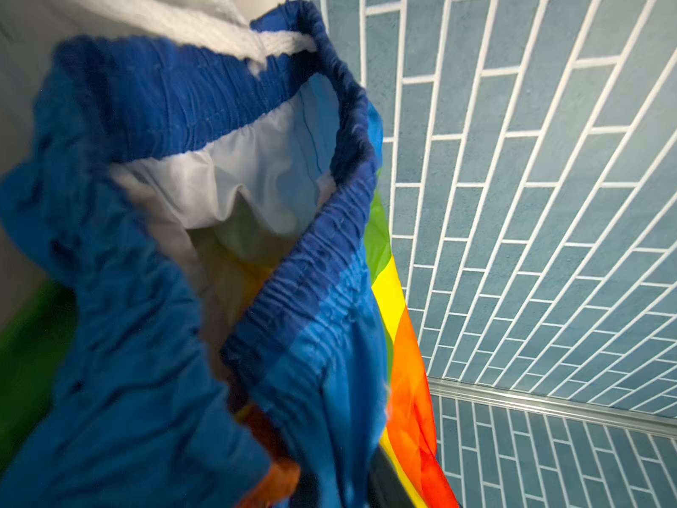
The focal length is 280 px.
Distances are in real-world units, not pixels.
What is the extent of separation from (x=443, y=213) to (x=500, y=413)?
23.81 inches

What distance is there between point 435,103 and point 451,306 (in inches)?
14.50

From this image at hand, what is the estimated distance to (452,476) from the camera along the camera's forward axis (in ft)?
2.204

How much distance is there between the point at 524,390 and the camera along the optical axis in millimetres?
763

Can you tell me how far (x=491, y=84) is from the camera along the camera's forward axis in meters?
0.336

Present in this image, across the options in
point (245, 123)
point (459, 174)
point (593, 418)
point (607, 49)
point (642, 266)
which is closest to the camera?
point (245, 123)

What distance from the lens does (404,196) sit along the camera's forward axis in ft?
1.451

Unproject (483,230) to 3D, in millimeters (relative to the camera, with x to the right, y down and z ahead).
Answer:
(217, -31, 459)

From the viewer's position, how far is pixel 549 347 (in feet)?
2.031

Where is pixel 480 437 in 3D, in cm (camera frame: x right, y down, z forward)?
(35.6, 43.4, 72.6)

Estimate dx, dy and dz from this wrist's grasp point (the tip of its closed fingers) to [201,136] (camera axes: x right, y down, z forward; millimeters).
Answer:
(-48, -102, 27)

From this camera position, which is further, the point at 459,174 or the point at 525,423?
the point at 525,423

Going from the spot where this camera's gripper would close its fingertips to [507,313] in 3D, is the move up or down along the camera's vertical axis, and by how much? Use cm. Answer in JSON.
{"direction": "down", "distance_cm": 5.3}

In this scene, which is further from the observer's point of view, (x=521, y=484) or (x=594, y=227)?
(x=521, y=484)

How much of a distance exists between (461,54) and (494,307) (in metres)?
0.414

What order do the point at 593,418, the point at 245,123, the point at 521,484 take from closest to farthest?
the point at 245,123, the point at 521,484, the point at 593,418

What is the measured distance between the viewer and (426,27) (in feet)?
1.031

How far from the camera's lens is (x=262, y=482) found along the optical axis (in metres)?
0.057

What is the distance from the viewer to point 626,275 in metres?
0.468

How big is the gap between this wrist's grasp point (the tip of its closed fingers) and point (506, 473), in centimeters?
82.9

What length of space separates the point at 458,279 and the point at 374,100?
0.329 meters

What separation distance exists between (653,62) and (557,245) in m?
0.216

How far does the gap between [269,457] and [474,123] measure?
1.295 feet

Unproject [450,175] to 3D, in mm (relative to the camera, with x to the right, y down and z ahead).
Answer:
(149, -98, 410)

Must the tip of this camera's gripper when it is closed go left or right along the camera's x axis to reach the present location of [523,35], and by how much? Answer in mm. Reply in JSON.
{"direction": "right", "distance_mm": 185}

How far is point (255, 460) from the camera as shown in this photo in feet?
0.186

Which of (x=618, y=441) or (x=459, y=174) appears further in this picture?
(x=618, y=441)
